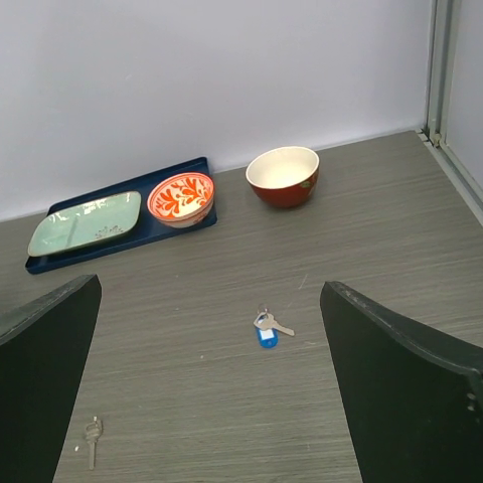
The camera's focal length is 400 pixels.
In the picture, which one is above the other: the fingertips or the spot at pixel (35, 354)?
the fingertips
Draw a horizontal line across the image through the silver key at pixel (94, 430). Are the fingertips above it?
yes
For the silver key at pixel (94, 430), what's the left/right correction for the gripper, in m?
left by 0.136 metres
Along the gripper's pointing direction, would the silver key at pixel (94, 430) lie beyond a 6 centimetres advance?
no
